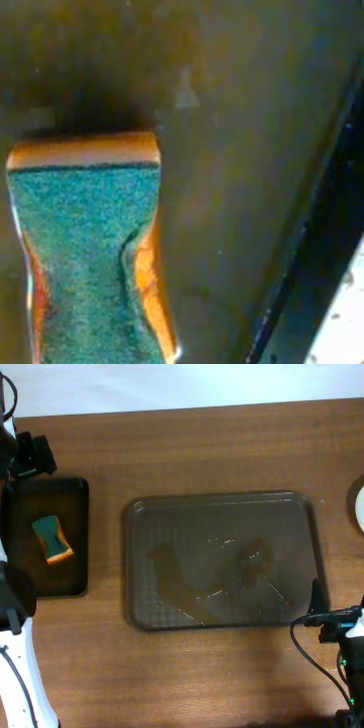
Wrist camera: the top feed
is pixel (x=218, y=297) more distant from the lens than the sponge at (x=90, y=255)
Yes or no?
yes
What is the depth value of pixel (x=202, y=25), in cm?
Close to 24.4 centimetres.
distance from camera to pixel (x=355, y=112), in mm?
Estimated at 259 millimetres.
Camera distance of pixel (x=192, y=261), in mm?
Roughly 275 millimetres from the viewpoint.
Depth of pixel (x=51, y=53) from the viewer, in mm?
About 240 millimetres from the camera.
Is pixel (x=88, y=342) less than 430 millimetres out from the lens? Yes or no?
yes
